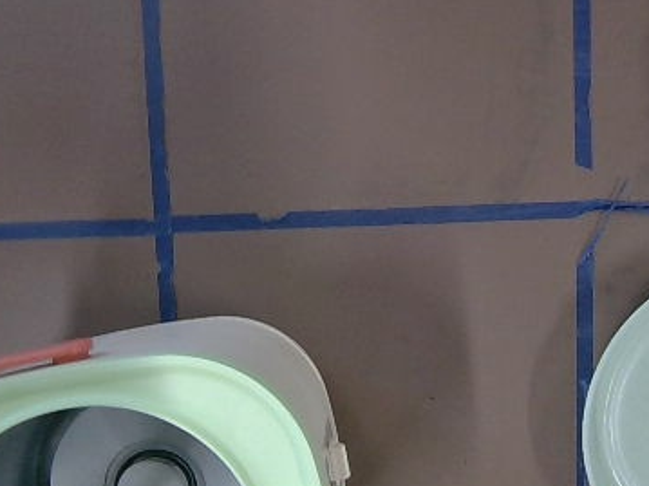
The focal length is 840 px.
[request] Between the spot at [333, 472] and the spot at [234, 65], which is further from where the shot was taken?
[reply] The spot at [234, 65].
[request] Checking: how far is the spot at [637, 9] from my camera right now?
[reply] 46.4 cm.
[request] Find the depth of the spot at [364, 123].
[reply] 48.2 cm.
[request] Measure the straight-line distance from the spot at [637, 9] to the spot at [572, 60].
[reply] 4.6 cm.
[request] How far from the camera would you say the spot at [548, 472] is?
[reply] 48.9 cm.
